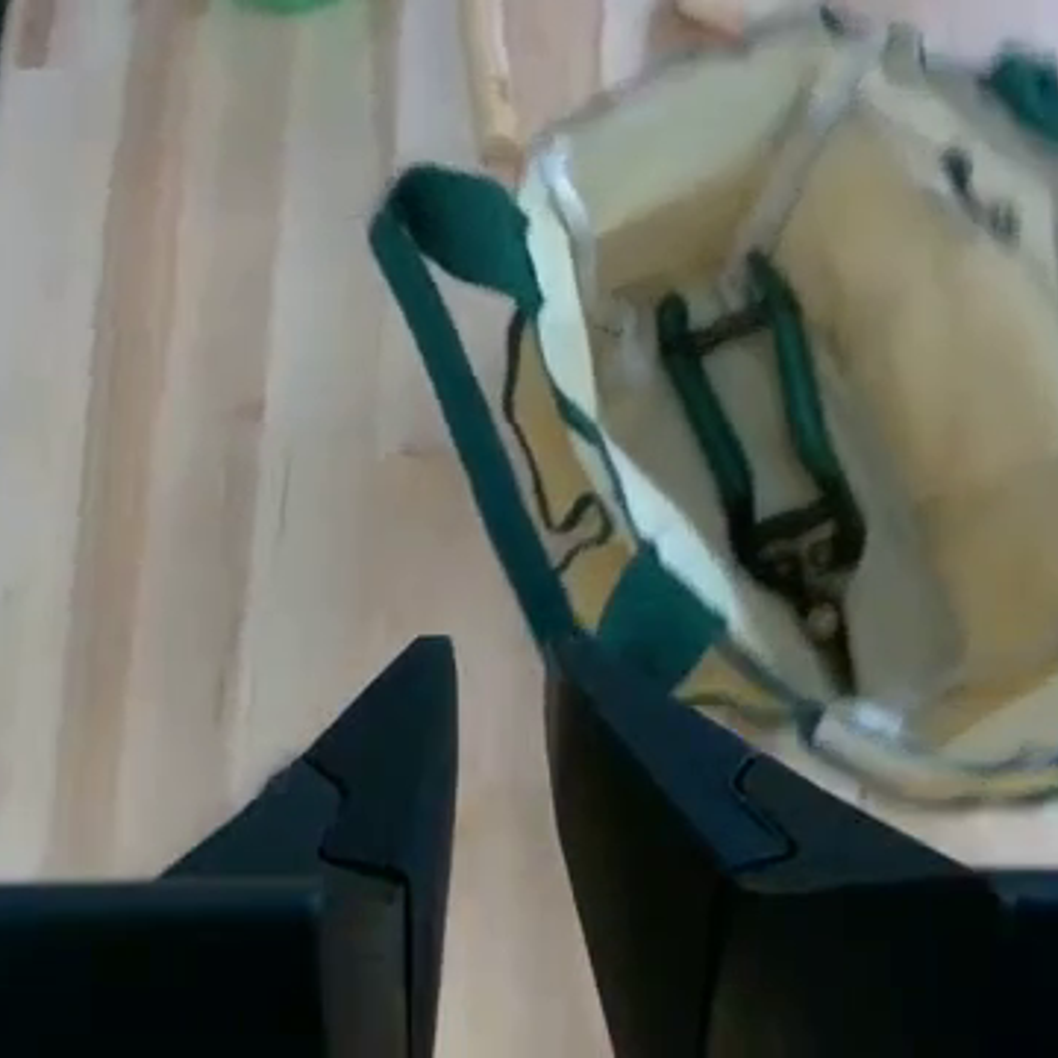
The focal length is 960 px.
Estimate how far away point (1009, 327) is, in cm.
24.9
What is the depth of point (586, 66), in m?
0.401
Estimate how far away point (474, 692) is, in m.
0.350
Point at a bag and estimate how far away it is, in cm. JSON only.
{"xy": [874, 515], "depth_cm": 32.6}
